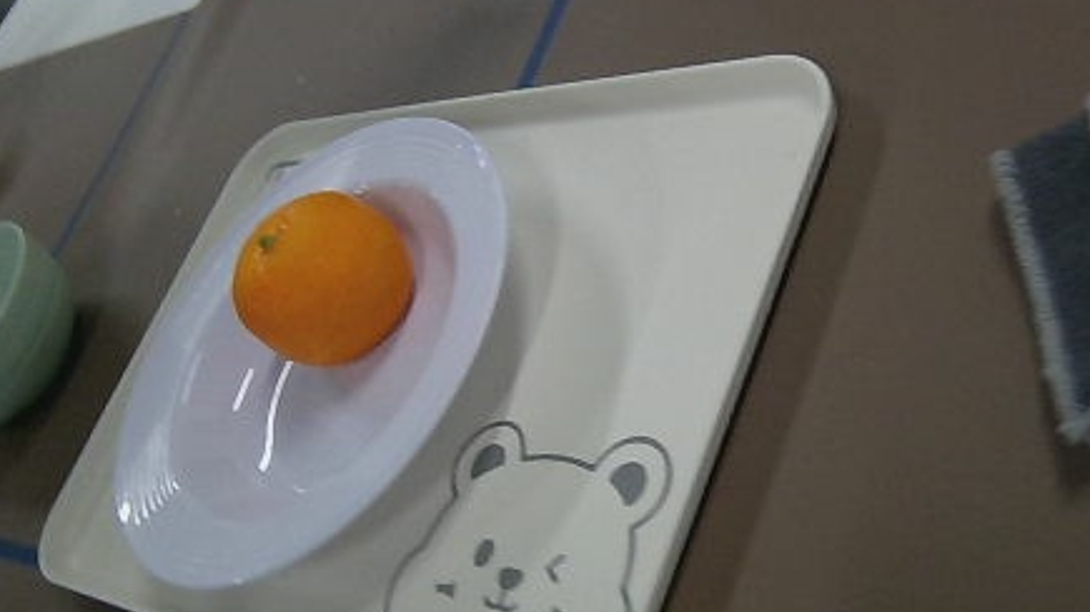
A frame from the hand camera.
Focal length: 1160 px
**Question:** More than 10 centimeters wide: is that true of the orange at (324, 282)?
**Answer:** no

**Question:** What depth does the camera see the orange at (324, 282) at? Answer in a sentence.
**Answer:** Measured from the camera, the orange at (324, 282) is 43 centimeters away.

